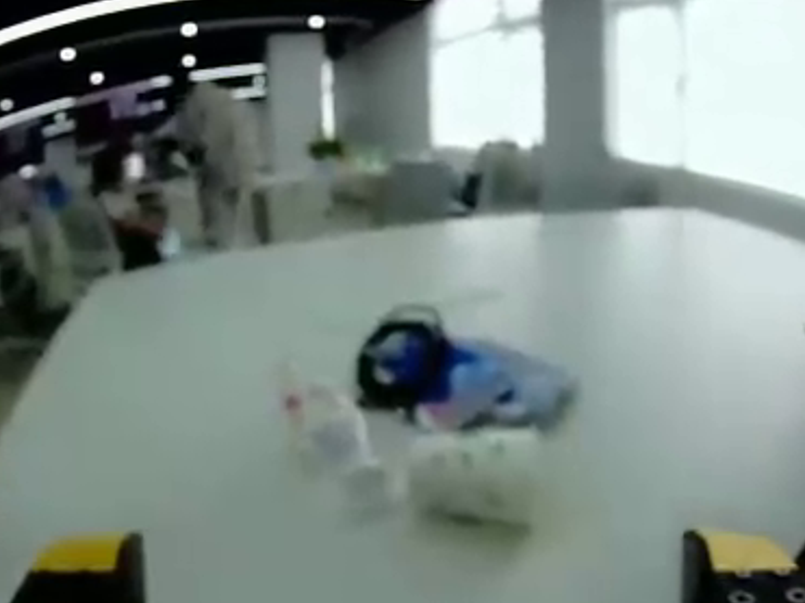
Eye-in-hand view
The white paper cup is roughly 0.059 m across.
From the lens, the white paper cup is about 0.283 m away.
